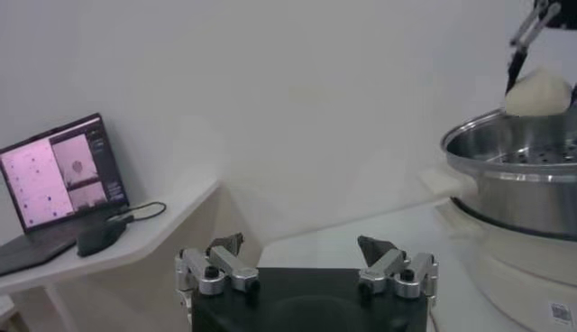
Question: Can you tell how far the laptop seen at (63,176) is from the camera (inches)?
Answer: 30.2 in.

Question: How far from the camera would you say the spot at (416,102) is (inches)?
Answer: 26.0 in.

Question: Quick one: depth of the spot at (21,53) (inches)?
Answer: 29.2 in.

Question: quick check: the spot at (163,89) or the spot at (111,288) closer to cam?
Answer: The spot at (163,89).

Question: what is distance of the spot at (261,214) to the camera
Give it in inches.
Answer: 30.6 in.

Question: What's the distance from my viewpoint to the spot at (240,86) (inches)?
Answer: 27.5 in.

